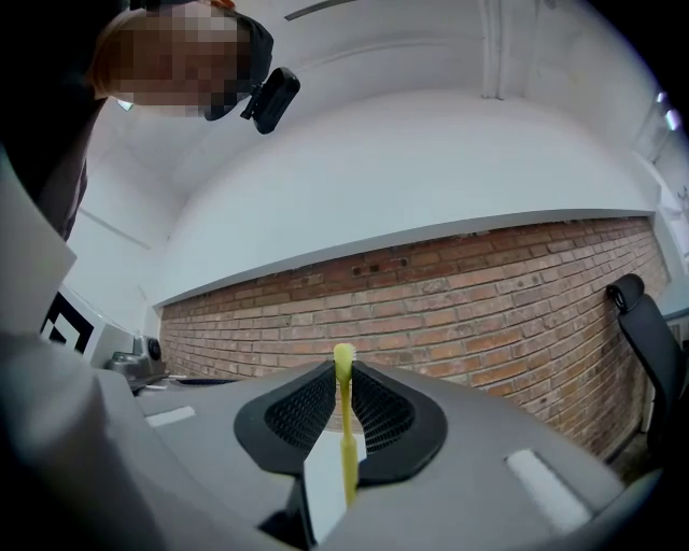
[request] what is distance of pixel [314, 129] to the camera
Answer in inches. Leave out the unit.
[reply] 35.6
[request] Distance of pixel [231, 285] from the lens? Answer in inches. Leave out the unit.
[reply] 35.2
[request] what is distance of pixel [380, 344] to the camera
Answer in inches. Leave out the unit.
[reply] 21.0
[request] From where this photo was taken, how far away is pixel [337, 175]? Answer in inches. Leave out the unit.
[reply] 26.7
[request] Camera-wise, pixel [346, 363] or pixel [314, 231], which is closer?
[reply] pixel [346, 363]
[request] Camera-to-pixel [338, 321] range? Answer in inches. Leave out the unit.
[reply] 24.1
